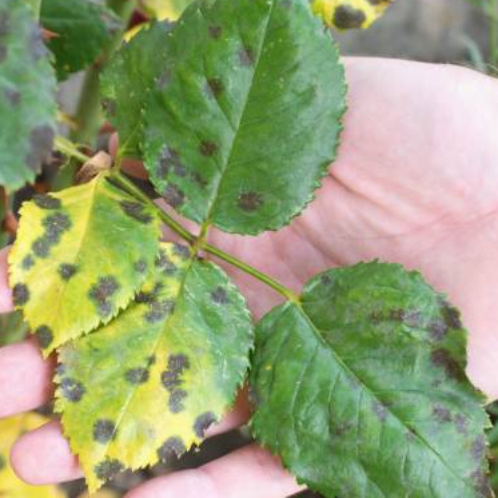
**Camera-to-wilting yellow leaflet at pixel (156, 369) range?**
35.0cm

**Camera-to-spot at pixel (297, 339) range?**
35.5cm

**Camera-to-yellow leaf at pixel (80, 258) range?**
34.7cm

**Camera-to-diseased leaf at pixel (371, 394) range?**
34.9cm

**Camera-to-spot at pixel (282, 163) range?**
34.8cm

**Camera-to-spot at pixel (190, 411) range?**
35.2cm

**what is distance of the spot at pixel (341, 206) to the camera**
42.3cm

